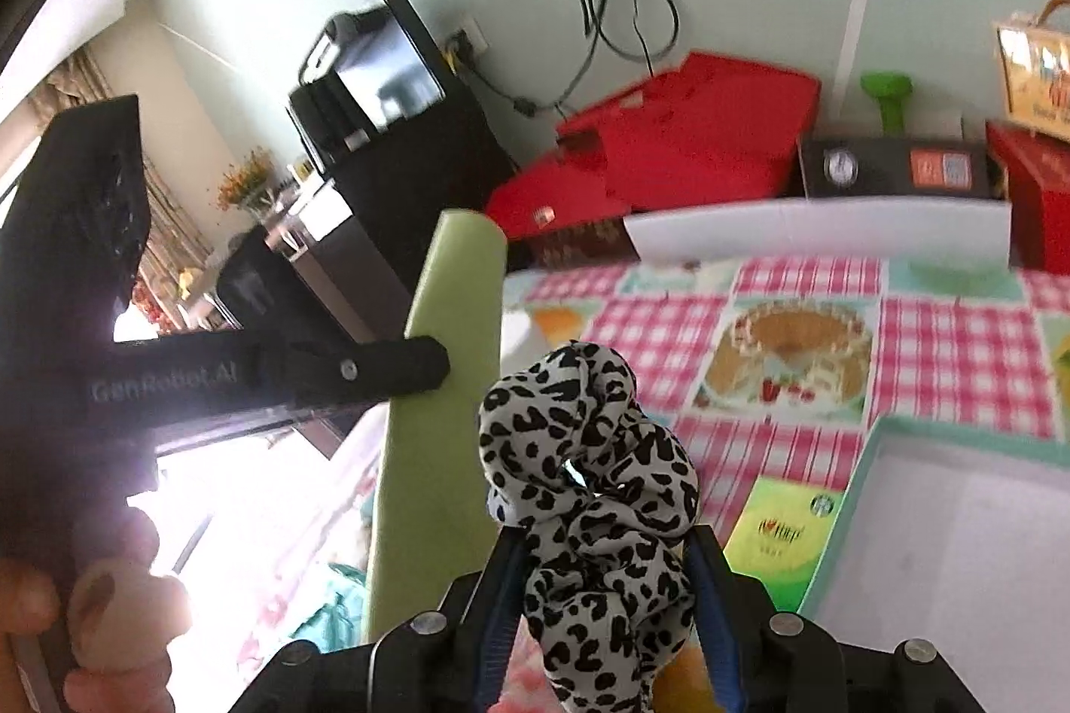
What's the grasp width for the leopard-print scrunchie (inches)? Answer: 1.7
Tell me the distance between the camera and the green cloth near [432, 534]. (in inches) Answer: 5.2
